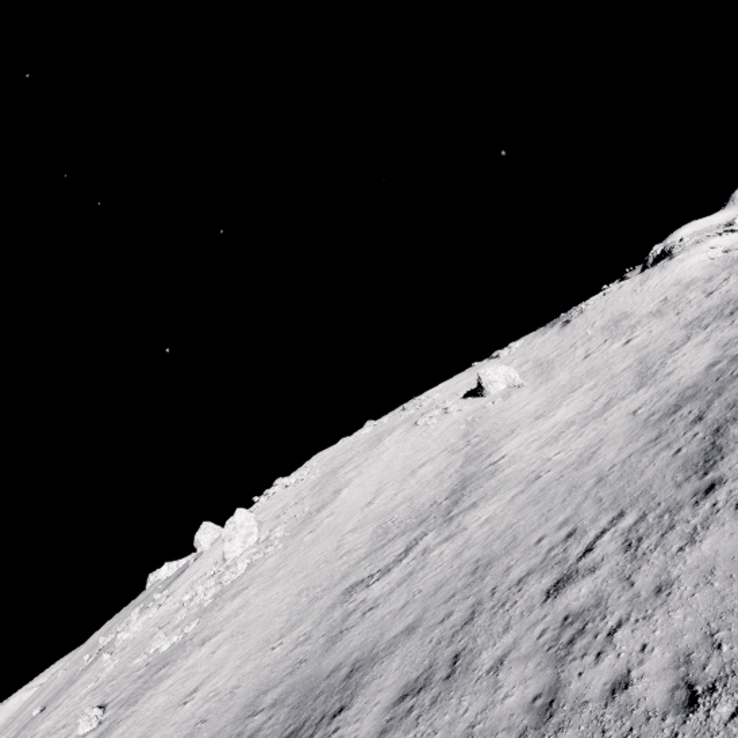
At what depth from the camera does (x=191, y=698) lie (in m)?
18.0

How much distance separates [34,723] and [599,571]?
4293 cm

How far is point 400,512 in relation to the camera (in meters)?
23.1

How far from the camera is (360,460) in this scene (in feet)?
124

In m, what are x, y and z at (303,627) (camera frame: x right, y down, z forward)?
(-2.57, 10.34, 17.50)

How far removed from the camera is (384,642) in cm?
1250

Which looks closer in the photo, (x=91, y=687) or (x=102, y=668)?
(x=91, y=687)

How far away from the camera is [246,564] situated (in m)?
30.3

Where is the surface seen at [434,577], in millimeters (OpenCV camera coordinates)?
(2201, 6927, 14358)

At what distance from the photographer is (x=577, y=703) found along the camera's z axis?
21.2ft

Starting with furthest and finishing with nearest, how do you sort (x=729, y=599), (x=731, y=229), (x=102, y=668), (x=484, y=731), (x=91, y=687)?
1. (x=731, y=229)
2. (x=102, y=668)
3. (x=91, y=687)
4. (x=484, y=731)
5. (x=729, y=599)

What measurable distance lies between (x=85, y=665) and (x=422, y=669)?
45257 mm

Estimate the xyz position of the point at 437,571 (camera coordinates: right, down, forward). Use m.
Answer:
(2.35, 6.87, 14.71)

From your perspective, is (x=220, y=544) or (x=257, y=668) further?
(x=220, y=544)

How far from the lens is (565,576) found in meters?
9.69

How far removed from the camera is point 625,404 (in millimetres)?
17846

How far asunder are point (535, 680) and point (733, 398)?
33.6 feet

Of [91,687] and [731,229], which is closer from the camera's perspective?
[91,687]

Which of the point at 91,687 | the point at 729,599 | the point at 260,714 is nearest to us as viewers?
the point at 729,599

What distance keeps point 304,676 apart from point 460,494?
32.5 ft

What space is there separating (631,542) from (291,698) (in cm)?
1074

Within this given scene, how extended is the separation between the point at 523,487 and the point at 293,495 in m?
27.2

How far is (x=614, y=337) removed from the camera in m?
30.5
